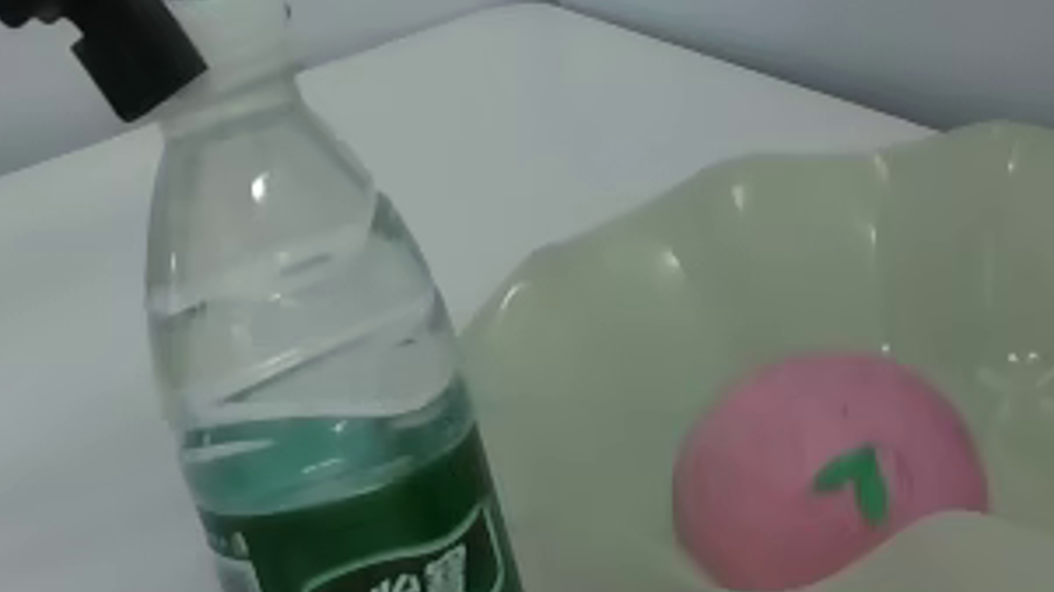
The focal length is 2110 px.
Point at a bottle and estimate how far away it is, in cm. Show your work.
Position in the image: (302, 334)
Endpoints: (185, 467), (465, 391)
Size in pixels = sqrt((465 - 185)^2 + (467 - 391)^2) = 290 px
True size ≈ 5.5 cm
Depth = focal length * true size / size in pixels = 2110 * 5.5 / 290 = 40.0 cm
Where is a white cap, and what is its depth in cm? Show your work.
Position in the image: (232, 19)
Endpoints: (193, 44), (285, 22)
Size in pixels = sqrt((285 - 193)^2 + (44 - 22)^2) = 95 px
True size ≈ 1.8 cm
Depth = focal length * true size / size in pixels = 2110 * 1.8 / 95 = 40.0 cm
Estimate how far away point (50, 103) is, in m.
0.93
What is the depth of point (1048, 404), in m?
0.54
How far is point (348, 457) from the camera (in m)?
0.39
